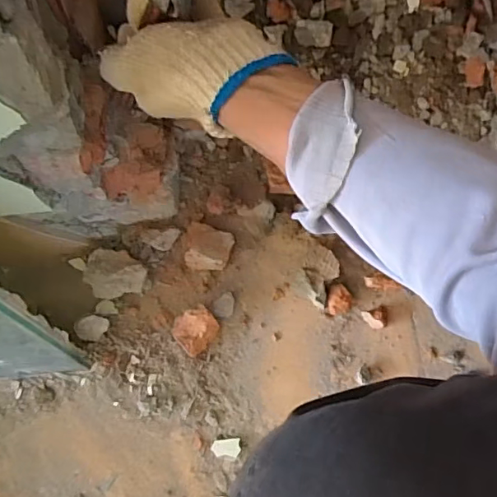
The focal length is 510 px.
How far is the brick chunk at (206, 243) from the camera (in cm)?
53.3
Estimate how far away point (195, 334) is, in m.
0.492
